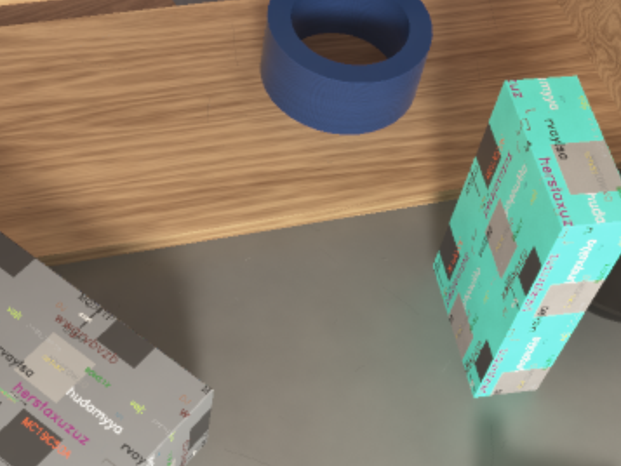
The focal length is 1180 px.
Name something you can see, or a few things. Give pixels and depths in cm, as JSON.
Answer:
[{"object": "box", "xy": [531, 233], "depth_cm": 57.4}]

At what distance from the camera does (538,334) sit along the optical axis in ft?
2.040

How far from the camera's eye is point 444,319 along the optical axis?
2.297ft

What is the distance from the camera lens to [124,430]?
0.564 meters

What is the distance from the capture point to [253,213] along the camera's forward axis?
712 mm

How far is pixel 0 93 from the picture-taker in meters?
0.741
